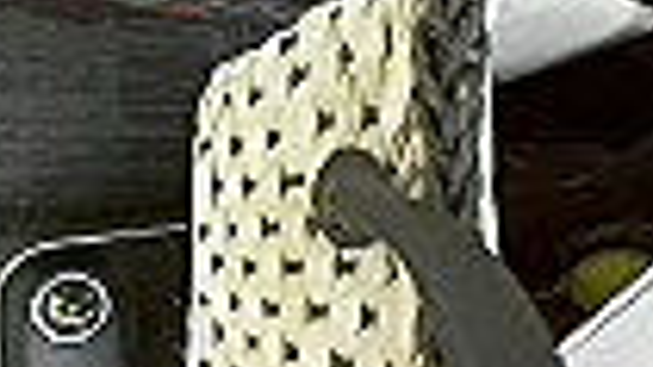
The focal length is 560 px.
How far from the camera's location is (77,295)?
448 millimetres

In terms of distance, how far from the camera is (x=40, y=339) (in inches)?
17.04

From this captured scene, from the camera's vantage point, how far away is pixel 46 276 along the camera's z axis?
1.468ft

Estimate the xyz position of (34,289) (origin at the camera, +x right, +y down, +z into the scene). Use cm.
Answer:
(-22.3, 8.2, 44.1)

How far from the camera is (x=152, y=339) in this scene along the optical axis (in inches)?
18.46

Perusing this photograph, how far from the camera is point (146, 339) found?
1.532 feet

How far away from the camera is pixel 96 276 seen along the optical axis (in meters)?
0.464

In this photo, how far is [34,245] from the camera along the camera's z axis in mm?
460

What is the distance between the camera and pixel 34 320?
0.432 metres

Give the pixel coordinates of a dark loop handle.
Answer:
(463,307)

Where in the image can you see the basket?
(314, 295)
